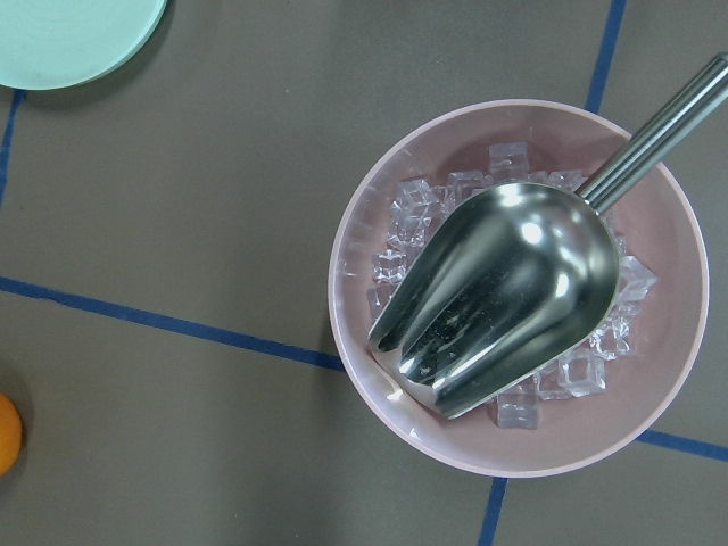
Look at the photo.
Prompt: Is the point at [304, 511] in front of the point at [580, 266], as seen from the camera? Return a boolean.
Response: false

Prompt: The orange at [6, 432] is how far from the camera? [centimetres] Just the number.
Response: 36.0

Prompt: Can you tell how far the point at [122, 431] is from the camera? [centimetres] Just the number.
Response: 38.3

Prompt: Depth reading at the point at [2, 512]? [centimetres] Just the number.
Response: 38.6

Prompt: What distance separates the point at [605, 294] from the camera? [centimetres] Just the number.
Response: 27.5

